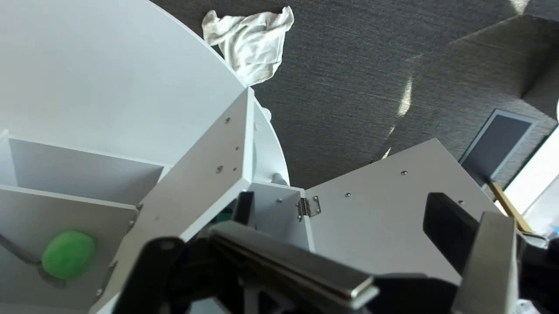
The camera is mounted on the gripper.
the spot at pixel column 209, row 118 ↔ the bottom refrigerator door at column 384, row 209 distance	34.3 cm
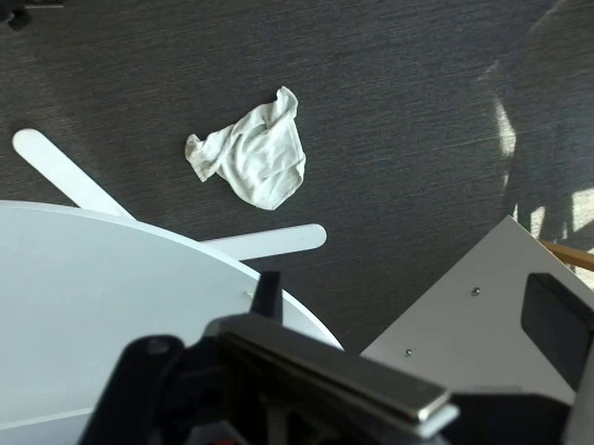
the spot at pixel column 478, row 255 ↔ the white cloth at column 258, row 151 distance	88.2 cm
